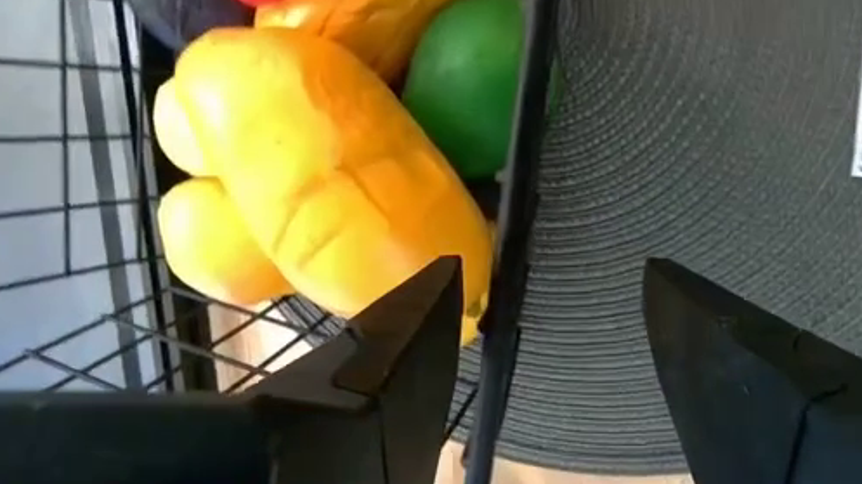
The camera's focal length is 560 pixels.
Question: Which way, left or right, should the green fruit at 470,82 be dragged across the image to reach the yellow lemon at 309,191?
Answer: Left.

Question: Relative to the photo, should the green fruit at 470,82 be pushed down or up so it arrives at the yellow lemon at 309,191?
Answer: Down.

Question: If the gripper moves 3.1 inches forward, will its fingertips undershoot the yellow lemon at 309,191?
Answer: No.

